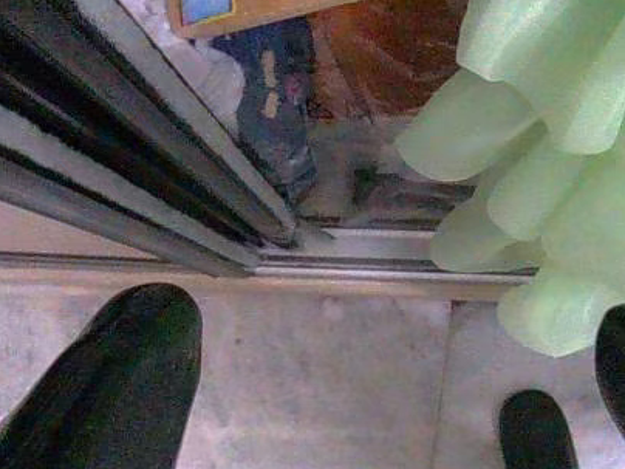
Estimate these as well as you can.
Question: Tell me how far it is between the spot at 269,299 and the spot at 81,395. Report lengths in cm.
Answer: 60.4 centimeters.

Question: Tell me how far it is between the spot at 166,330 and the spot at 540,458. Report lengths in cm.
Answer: 58.1 centimeters.

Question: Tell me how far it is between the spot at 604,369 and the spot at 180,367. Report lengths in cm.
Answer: 6.6 centimeters.

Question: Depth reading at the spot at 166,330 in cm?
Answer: 8.9 centimeters.

